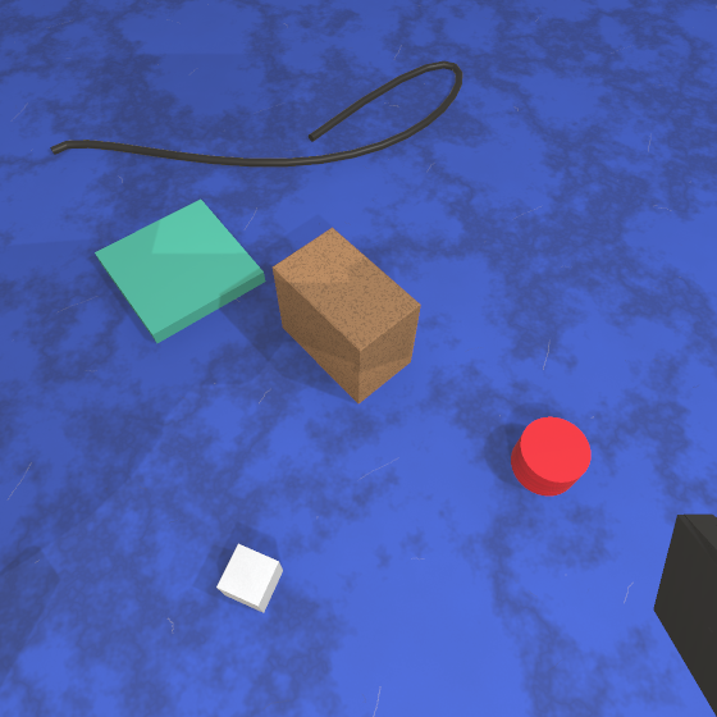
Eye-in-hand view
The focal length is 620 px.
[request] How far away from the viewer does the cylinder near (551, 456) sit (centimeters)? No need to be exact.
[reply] 31 cm
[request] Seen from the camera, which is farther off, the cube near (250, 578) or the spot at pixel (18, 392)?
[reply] the spot at pixel (18, 392)
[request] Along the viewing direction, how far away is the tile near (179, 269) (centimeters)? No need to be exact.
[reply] 38 cm
